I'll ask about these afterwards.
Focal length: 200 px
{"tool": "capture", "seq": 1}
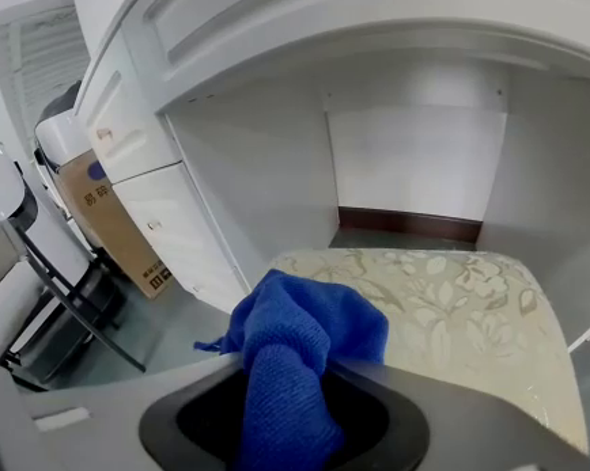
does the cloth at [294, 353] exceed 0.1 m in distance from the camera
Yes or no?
no
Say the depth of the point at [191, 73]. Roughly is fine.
0.17 m
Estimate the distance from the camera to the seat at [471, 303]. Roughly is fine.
0.11 m
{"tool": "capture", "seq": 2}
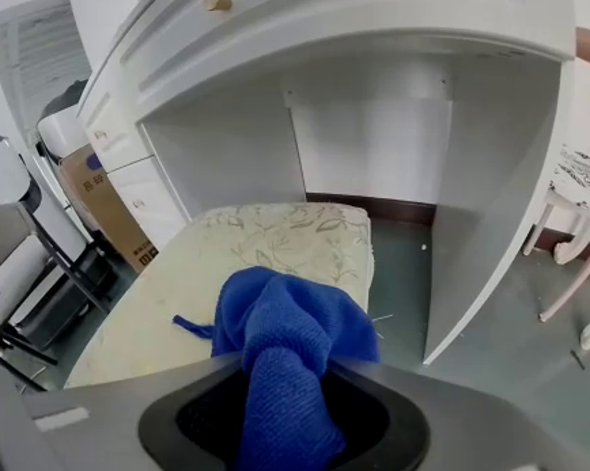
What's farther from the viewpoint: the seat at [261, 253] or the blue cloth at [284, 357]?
the seat
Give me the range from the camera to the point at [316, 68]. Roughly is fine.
0.62 m
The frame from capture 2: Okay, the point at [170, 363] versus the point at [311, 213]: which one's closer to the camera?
the point at [170, 363]
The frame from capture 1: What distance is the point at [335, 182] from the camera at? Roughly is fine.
0.83 m
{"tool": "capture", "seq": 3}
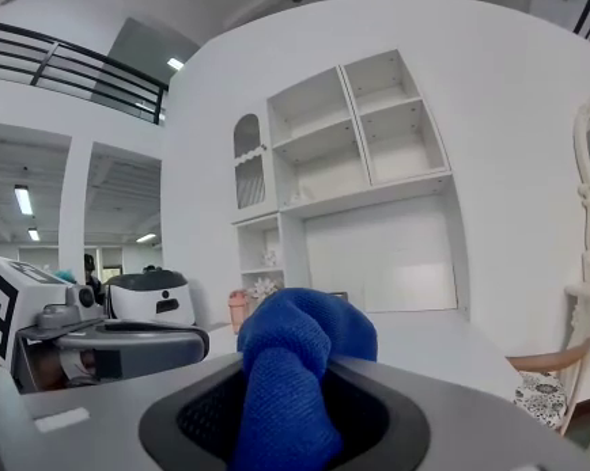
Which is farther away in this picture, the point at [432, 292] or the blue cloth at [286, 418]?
the point at [432, 292]
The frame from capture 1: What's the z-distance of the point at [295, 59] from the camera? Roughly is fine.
0.16 m
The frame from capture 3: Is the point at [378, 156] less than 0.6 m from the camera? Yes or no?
no
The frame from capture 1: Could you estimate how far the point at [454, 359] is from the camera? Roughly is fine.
0.09 m
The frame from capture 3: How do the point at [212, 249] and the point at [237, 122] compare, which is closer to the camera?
the point at [237, 122]
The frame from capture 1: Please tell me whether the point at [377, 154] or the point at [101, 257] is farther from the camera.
the point at [101, 257]
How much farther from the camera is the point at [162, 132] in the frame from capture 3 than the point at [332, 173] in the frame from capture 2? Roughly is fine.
1.16 m
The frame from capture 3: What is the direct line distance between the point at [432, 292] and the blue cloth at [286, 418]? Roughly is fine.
0.96 m
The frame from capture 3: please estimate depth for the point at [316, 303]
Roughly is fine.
0.10 m
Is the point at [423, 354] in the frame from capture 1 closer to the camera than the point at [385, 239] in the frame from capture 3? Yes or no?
yes
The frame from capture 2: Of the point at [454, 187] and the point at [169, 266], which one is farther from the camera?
the point at [454, 187]
